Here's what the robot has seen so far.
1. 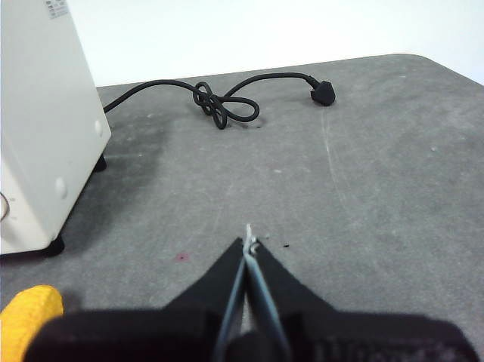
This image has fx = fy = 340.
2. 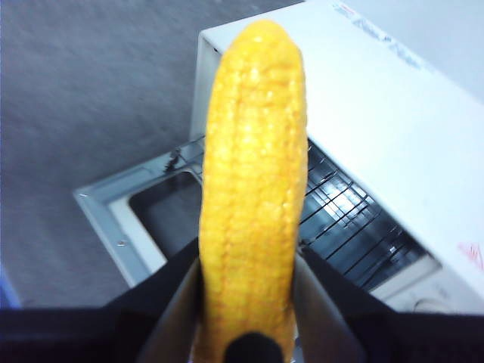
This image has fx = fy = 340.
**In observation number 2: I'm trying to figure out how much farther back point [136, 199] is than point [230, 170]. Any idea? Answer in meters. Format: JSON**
{"estimate_m": 0.326}

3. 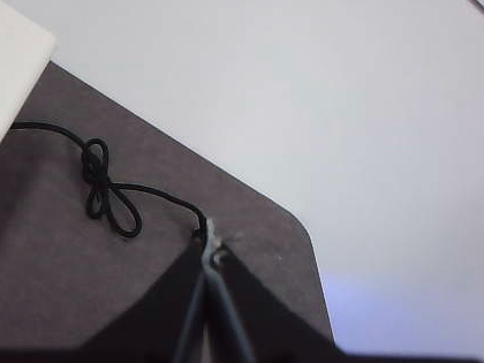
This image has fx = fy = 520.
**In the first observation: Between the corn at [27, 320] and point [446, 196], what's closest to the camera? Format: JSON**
{"estimate": "corn at [27, 320]"}

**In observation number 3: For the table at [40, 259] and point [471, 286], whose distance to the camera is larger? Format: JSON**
{"estimate": "point [471, 286]"}

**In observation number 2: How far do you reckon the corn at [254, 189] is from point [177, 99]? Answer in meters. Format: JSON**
{"estimate_m": 0.507}

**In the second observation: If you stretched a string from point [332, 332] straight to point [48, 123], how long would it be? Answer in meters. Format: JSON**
{"estimate_m": 0.522}

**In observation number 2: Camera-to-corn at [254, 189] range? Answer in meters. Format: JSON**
{"estimate_m": 0.100}

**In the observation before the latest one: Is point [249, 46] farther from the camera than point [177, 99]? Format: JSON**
{"estimate": false}

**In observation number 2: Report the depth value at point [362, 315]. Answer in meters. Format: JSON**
{"estimate_m": 0.078}

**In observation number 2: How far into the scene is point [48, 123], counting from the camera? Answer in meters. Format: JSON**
{"estimate_m": 0.491}

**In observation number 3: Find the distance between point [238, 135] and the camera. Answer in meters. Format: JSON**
{"estimate_m": 0.903}

